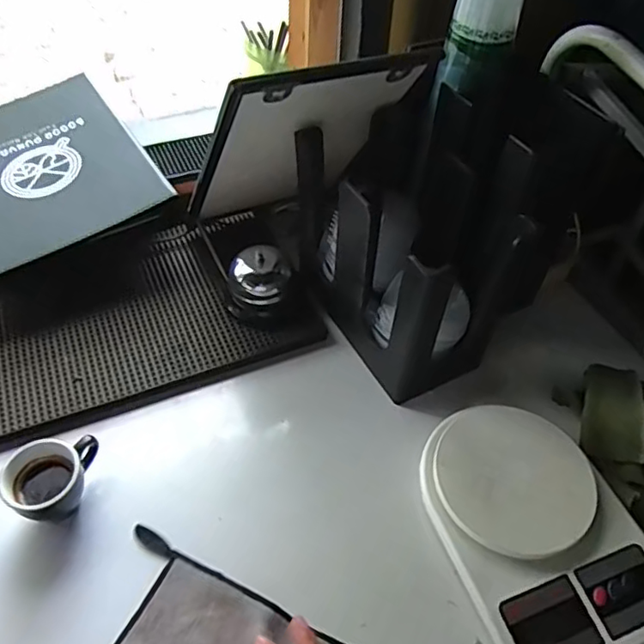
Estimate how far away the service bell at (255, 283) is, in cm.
65.9
